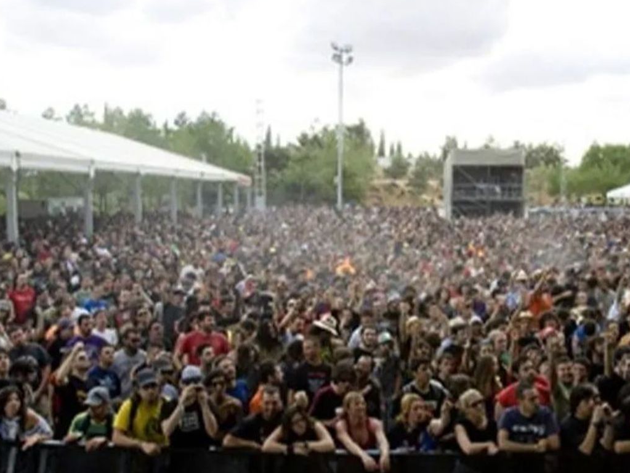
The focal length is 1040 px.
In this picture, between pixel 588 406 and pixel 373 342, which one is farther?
pixel 373 342

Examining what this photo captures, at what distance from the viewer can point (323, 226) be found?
39.9 metres

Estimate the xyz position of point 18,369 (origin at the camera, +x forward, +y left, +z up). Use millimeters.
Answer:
(7896, 2263, -1014)

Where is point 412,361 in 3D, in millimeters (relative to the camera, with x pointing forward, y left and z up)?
(8942, -839, -1073)

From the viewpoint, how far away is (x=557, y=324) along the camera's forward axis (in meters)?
10.6

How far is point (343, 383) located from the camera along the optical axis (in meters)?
7.51

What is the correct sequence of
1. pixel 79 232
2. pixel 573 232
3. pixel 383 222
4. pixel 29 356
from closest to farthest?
pixel 29 356 → pixel 79 232 → pixel 573 232 → pixel 383 222

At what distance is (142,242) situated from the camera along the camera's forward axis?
26.5 metres

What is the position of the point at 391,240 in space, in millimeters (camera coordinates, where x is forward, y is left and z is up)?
(30742, -2260, -110)

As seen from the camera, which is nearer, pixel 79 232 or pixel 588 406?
pixel 588 406

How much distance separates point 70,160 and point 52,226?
7.23 meters

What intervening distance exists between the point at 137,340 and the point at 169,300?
12.8 feet

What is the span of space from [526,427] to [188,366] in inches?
121

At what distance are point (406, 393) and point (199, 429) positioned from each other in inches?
62.4

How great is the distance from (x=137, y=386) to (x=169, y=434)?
425mm

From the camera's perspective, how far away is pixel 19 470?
6722 mm

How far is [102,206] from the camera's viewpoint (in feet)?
183

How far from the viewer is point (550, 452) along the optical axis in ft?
21.7

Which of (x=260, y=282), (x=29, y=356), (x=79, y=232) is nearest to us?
(x=29, y=356)

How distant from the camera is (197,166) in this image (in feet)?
152

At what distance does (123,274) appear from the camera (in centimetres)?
1663

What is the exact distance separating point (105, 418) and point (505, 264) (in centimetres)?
1577
